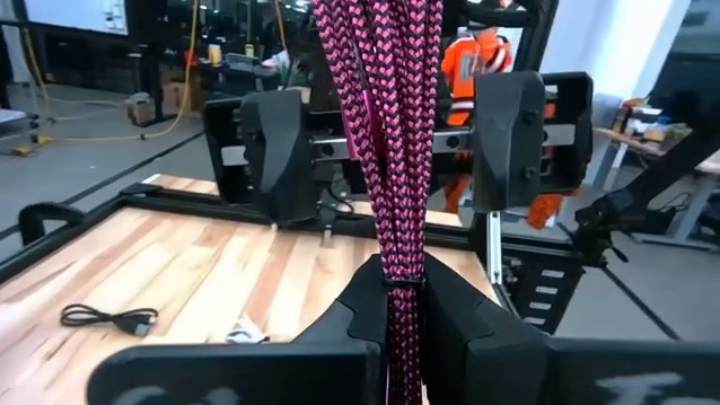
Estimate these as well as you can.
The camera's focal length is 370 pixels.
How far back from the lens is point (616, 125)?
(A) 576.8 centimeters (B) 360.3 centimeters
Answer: B
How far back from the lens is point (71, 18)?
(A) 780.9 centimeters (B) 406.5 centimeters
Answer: B
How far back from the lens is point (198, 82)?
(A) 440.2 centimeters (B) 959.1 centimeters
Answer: A
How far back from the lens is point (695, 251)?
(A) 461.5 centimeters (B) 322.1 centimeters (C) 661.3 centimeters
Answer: B
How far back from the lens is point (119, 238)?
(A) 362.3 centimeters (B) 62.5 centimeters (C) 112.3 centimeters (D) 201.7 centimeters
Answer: B
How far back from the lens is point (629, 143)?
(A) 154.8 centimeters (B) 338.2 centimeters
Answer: B
